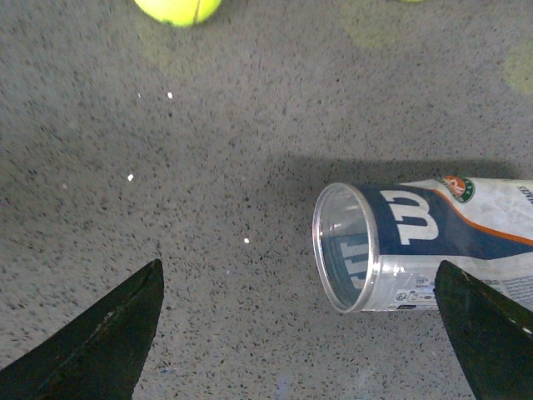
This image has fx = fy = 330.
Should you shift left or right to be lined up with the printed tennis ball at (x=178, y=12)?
From what I can see, left.
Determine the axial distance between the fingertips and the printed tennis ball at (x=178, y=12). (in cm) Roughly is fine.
16 cm along the approach axis.
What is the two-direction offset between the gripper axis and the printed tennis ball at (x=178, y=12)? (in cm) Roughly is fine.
Shift 6 cm left and 7 cm up.
